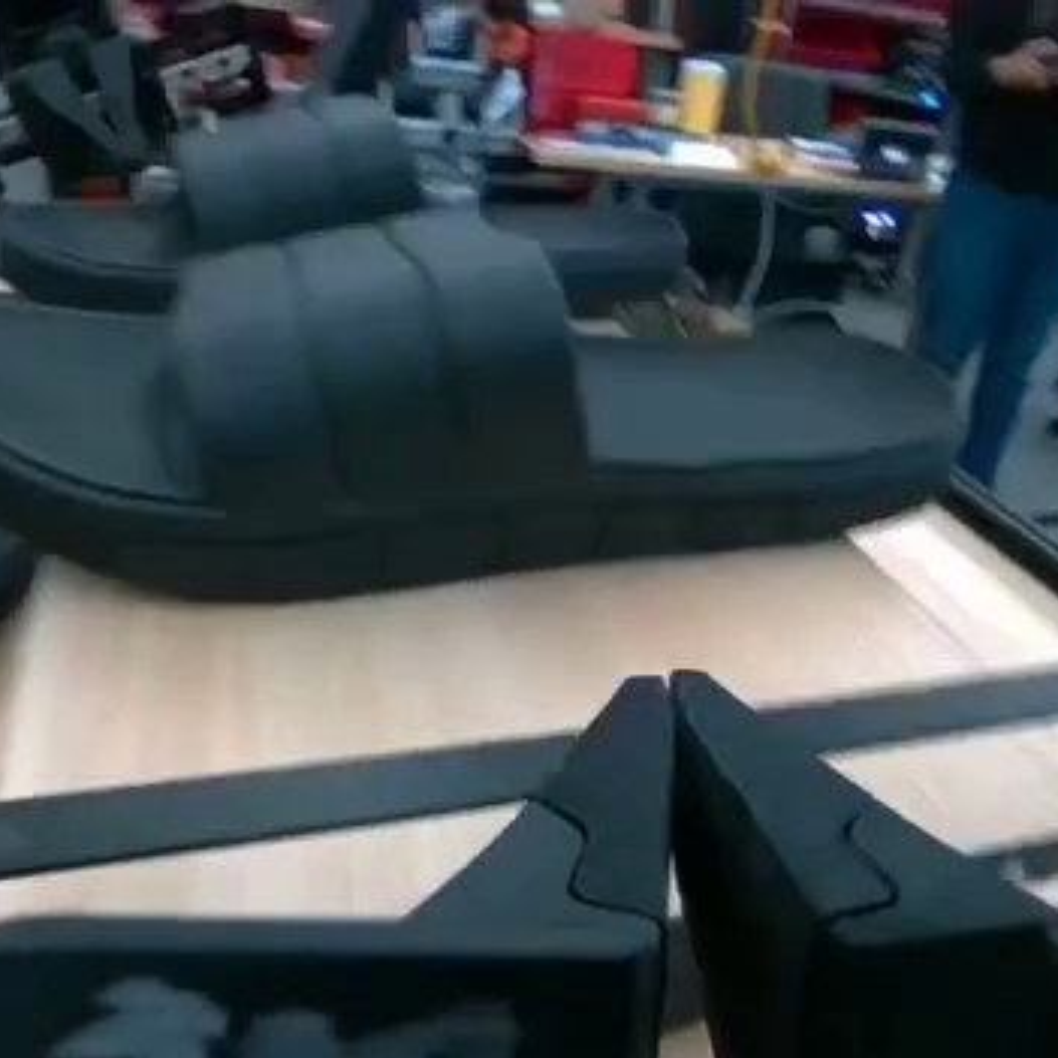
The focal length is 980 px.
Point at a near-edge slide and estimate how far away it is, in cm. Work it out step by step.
Position in the image: (360, 432)
Edges: (409, 218), (451, 577)
Span in the image = sqrt((451 - 409)^2 + (577 - 218)^2) = 361 px
Actual span: about 8.6 cm
Depth = focal length * actual span / span in the image = 980 * 8.6 / 361 = 23.3 cm
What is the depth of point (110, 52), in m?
0.476
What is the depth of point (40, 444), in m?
0.211
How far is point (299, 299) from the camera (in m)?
0.212
